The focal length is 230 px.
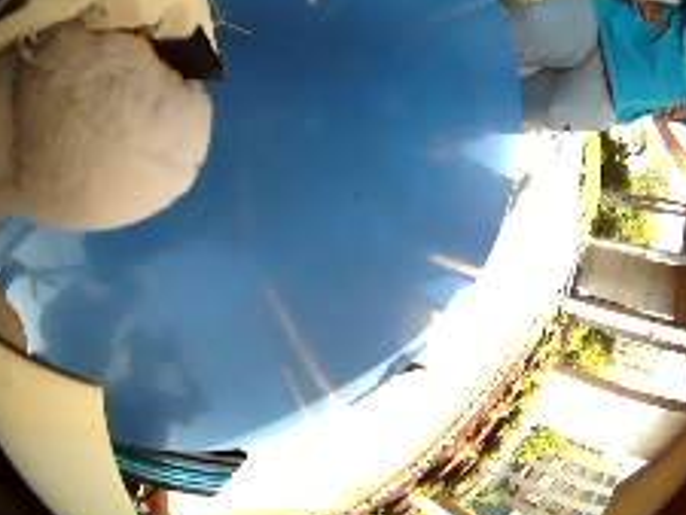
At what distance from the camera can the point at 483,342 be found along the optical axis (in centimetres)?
270.9

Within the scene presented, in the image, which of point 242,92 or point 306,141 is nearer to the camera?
point 242,92

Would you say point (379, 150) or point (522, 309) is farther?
point (522, 309)

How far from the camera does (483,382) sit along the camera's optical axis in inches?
126.85

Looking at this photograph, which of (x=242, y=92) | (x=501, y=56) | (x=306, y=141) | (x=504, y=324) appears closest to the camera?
(x=242, y=92)

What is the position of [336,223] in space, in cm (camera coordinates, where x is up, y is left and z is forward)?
(2.8, 0.5, 19.8)

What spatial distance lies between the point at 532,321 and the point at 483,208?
4969mm

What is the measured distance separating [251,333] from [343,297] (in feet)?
0.293

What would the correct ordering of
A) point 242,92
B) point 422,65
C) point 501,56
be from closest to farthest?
point 242,92
point 422,65
point 501,56

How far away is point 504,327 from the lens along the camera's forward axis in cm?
300.7

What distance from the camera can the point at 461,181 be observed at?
0.276 m

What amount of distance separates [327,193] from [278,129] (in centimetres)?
6.4

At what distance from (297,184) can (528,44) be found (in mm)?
721

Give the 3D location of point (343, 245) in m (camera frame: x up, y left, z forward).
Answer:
(0.010, 0.000, 0.207)

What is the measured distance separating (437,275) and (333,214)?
0.604 feet

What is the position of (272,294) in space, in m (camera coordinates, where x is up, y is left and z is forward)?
(-0.031, 0.057, 0.187)

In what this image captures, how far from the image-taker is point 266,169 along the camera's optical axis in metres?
0.154

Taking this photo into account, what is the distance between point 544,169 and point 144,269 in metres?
3.947

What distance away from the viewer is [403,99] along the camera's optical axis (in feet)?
0.632

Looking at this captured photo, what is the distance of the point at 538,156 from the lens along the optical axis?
2.249 metres

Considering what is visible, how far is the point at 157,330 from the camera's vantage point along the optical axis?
0.146 metres

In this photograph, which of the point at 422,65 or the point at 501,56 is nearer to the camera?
the point at 422,65

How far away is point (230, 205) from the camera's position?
149 mm
